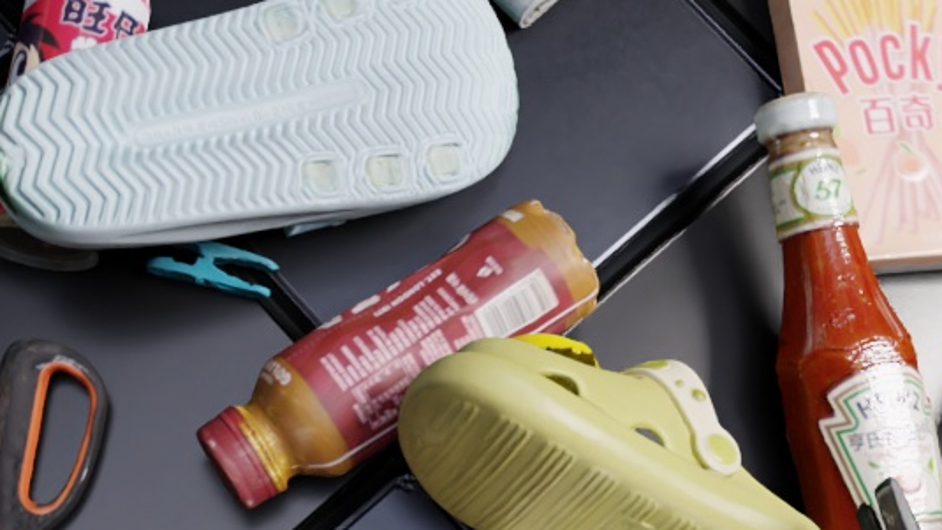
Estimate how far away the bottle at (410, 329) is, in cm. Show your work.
Opposite edges: (217, 468), (577, 240)
True span ≈ 17.8 cm
Span in pixels = √((577 − 217)² + (468 − 240)²) = 426 px
Focal length ≈ 1620 px
Depth = focal length × true span ÷ span in pixels = 1620 × 17.8 ÷ 426 = 67.7 cm
